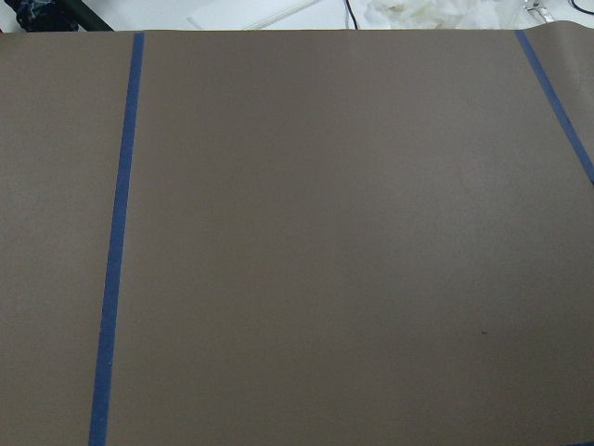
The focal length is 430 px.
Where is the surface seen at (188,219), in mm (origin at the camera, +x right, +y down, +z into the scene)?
(-84, -4, 334)

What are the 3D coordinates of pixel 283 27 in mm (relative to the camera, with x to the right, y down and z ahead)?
(-20, -277, 603)

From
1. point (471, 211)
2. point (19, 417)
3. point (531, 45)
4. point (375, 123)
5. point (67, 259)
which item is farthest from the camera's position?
point (531, 45)

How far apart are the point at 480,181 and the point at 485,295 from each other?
0.339ft

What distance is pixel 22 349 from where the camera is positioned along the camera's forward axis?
11.07 inches

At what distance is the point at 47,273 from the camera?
1.005ft

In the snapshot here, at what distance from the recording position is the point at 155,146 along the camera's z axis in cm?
36.4

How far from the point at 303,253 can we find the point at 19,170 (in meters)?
0.236

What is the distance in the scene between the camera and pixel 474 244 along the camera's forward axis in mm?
341

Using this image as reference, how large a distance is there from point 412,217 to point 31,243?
0.291 metres

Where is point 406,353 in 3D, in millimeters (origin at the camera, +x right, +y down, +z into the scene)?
(75, 88, 298)

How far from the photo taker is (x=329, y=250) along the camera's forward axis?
33.0 centimetres

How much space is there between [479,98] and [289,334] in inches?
11.56

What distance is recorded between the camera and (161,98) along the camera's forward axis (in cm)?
38.9

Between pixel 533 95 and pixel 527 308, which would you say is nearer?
pixel 527 308

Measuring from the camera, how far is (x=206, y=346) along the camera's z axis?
0.291m

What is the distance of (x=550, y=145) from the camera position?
1.297 ft

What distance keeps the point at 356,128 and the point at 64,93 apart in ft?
0.863

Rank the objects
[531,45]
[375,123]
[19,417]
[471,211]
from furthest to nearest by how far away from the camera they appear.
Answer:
[531,45] > [375,123] > [471,211] > [19,417]

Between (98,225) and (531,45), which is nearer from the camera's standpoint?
(98,225)

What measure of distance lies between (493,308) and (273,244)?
6.67 inches

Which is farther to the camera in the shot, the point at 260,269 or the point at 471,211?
the point at 471,211

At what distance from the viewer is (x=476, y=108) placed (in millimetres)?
410
